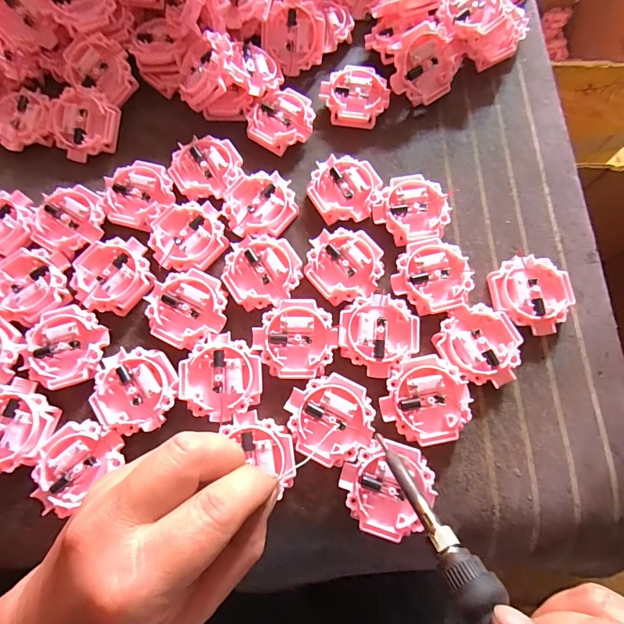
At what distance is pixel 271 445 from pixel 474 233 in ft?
0.692

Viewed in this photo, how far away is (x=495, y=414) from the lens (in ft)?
0.820

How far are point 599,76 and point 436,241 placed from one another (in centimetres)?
53.0

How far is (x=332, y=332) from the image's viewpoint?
255 mm

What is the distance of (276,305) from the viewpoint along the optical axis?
0.262m

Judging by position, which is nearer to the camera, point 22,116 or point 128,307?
point 128,307

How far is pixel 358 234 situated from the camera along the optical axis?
0.900ft

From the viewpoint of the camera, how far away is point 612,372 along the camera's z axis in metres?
0.258

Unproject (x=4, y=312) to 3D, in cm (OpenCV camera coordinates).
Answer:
(-20.8, 0.0, 25.9)

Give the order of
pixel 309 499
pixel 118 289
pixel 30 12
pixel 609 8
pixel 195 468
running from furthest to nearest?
pixel 609 8
pixel 30 12
pixel 118 289
pixel 309 499
pixel 195 468

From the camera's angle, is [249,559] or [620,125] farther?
[620,125]

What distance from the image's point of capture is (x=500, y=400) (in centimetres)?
25.3

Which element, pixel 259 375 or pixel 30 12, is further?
pixel 30 12

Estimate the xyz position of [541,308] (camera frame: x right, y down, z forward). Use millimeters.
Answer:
(154, -2, 257)

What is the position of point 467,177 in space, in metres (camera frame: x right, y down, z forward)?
(0.122, -0.106, 0.302)

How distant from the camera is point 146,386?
0.790 ft

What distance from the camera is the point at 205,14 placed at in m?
0.301

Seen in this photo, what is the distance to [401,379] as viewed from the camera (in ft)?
0.788

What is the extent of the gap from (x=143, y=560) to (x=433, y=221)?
0.839 ft

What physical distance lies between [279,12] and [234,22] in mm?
38

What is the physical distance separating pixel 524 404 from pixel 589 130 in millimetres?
652

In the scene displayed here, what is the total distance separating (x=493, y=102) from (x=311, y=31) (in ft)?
0.533

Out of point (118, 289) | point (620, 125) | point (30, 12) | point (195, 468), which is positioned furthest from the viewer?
point (620, 125)
